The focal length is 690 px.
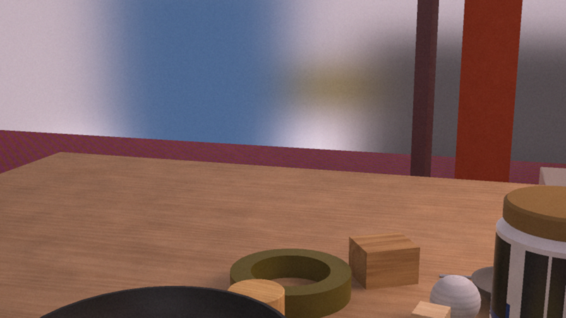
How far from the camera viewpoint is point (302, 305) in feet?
1.97

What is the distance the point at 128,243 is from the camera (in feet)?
2.60

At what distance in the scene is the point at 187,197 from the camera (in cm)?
97.4

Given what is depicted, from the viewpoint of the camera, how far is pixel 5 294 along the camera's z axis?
657mm

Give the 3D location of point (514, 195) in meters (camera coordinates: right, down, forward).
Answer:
(0.153, 0.024, 0.456)

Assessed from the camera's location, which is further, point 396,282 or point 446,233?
point 446,233

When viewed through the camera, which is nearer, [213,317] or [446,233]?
[213,317]

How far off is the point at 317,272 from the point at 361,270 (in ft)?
0.14

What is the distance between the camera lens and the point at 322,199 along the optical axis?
0.96m

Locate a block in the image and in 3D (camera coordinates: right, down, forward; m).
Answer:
(384,260), at (0.098, 0.098, 0.664)

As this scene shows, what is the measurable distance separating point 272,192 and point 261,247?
22.3 cm

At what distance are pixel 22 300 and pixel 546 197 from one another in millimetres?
470

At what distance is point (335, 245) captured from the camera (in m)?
0.79

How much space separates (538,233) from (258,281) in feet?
0.84

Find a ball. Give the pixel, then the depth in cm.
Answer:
(457, 296), 57.4 cm

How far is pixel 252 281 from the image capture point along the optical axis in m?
0.59

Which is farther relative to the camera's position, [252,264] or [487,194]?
[487,194]

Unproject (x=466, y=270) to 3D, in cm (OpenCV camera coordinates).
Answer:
(19.0, 11.6, 71.2)

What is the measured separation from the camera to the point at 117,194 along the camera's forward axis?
99.3 centimetres
